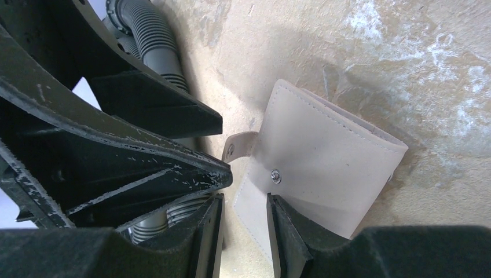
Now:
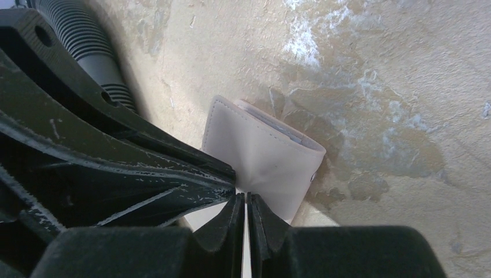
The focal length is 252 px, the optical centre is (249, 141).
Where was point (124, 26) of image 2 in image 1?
[189, 24]
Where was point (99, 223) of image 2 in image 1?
moved
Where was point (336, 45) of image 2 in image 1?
[402, 12]
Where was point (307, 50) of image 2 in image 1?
[368, 21]
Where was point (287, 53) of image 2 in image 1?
[345, 28]
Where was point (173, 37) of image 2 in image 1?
[232, 27]
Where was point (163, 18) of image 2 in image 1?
[224, 11]
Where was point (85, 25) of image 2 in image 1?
[156, 23]
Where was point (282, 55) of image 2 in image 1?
[339, 31]
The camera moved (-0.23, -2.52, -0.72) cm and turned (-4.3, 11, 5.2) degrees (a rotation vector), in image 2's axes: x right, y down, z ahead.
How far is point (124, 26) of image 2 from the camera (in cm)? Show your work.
Match in image 1: (189, 24)
Lens distortion: small
Without the rotation = (189, 24) rotated by (4.3, -11, -5.2) degrees = (118, -1)
Disparity in y = -1 - 26 = -27 px
Pixels from centre = -1 - 141 = -142 px
Depth = (focal length × move down - pixels from centre × move ahead) / disparity = (252 × (-2.52) - (-142) × (-0.72)) / (-27) = (-635.04 - 102.24) / (-27) = -737.28 / (-27) = 27.3 cm
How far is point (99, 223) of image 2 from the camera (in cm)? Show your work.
Match in image 1: it moved, so can't triangulate
Estimated depth ≈ 11.2 cm
